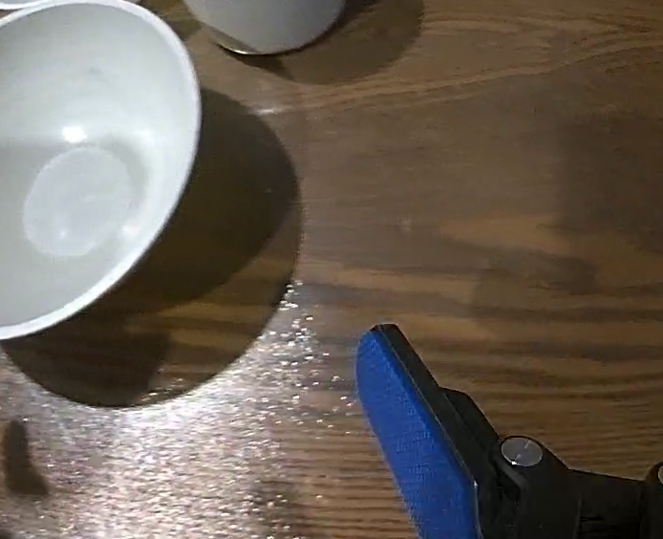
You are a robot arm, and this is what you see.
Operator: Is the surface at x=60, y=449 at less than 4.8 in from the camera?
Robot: no
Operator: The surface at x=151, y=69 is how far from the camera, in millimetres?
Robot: 203 mm
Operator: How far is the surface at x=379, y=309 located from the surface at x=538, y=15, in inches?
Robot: 6.0 in
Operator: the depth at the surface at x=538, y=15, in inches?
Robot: 9.5 in
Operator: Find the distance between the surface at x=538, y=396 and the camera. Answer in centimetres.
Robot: 19.5 cm
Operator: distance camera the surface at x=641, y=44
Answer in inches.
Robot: 9.1 in
